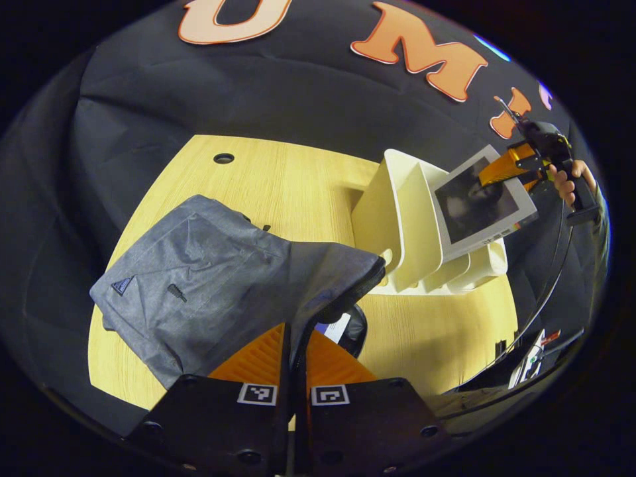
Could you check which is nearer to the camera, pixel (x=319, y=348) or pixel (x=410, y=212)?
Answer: Pixel (x=319, y=348)
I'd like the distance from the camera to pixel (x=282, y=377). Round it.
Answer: Approx. 7 centimeters
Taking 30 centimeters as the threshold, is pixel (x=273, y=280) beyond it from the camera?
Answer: No
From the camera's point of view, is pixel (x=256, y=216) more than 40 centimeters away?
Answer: No
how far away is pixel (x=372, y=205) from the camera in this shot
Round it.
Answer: Approx. 18 centimeters
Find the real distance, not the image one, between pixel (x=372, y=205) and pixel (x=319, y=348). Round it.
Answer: Approx. 14 centimeters
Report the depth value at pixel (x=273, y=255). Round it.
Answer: Approx. 16 centimeters
